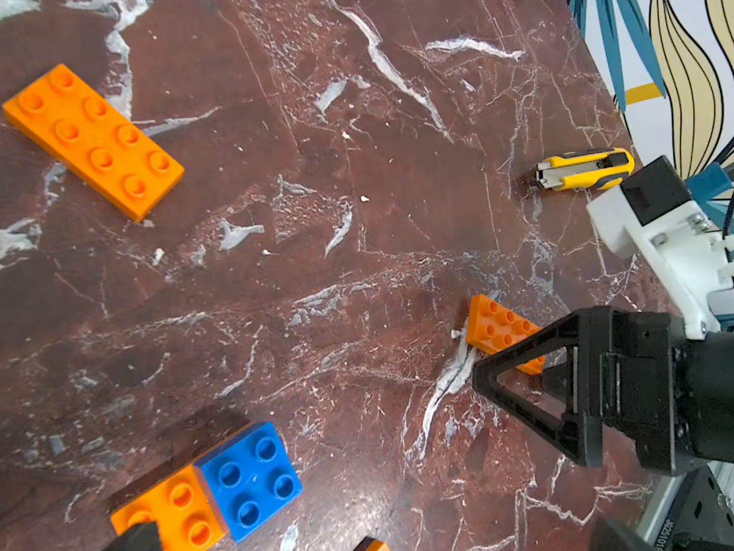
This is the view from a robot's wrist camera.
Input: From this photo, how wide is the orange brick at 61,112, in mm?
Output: Maybe 32 millimetres.
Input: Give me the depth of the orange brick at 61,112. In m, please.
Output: 0.190 metres, roughly.
